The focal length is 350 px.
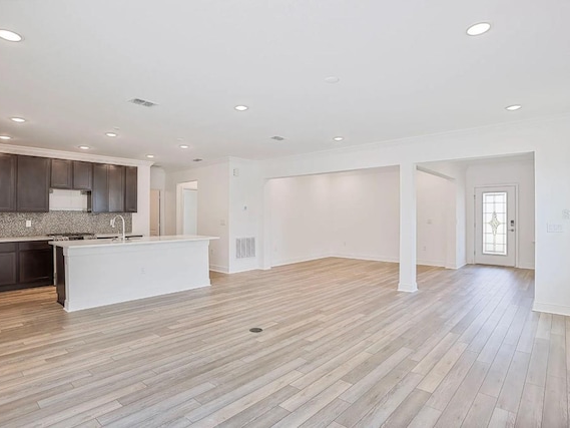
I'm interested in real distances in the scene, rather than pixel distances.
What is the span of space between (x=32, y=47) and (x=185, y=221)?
7161 mm

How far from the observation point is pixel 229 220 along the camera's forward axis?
25.1 feet

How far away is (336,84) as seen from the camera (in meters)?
3.38

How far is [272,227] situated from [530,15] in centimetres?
688

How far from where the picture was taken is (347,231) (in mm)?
10343

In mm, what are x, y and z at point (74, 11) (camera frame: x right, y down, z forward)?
(-1311, -1262, 2190)

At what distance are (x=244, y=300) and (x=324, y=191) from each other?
5.83 metres

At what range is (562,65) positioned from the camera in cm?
292

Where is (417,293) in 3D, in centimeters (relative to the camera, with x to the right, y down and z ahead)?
(216, 129, 566)

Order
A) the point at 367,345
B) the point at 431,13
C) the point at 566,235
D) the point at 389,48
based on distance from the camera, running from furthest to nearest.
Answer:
the point at 566,235 → the point at 367,345 → the point at 389,48 → the point at 431,13

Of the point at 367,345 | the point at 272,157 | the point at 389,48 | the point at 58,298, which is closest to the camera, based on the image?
the point at 389,48

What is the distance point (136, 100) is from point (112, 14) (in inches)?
68.8

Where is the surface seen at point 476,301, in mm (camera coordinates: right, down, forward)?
(2859, 1302, 5161)

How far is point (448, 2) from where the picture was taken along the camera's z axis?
207 centimetres

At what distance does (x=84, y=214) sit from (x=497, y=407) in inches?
303

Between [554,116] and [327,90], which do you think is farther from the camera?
[554,116]

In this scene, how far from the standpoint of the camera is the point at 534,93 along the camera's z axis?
11.8ft

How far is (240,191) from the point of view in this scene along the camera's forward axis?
25.9ft

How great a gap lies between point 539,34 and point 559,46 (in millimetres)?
324

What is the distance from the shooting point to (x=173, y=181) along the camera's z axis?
956 cm

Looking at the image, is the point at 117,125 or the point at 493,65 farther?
the point at 117,125

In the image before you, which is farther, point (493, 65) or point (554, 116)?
point (554, 116)

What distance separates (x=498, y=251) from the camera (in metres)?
8.63
